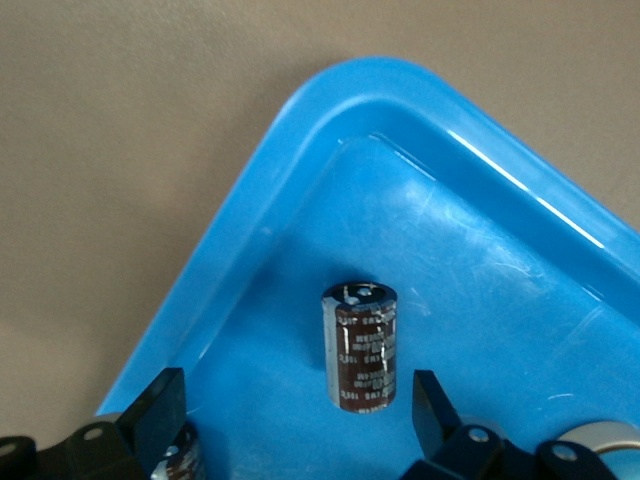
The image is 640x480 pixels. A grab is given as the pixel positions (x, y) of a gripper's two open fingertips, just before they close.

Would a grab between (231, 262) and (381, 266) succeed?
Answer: No

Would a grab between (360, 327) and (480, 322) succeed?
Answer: No

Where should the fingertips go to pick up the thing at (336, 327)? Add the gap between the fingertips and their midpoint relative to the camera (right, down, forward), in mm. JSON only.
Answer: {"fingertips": [[296, 336], [416, 333]], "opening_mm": 51, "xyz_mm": [14, 39, 166]}

